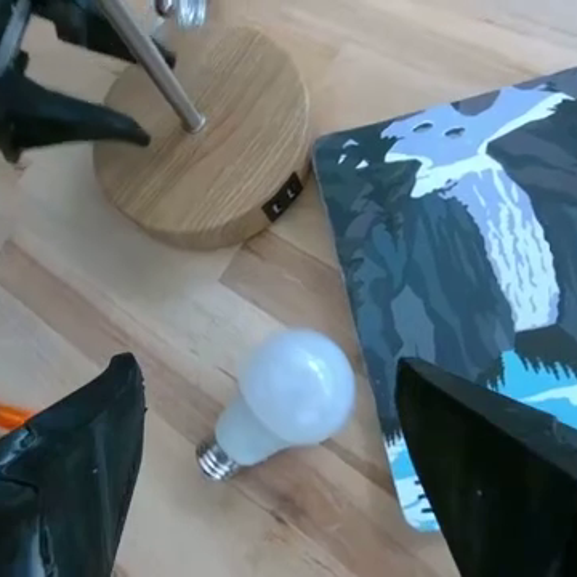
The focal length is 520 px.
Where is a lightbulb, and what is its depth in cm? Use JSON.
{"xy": [289, 409], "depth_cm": 23.6}
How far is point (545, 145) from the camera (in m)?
0.26
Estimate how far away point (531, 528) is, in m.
0.07
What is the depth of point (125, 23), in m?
0.24
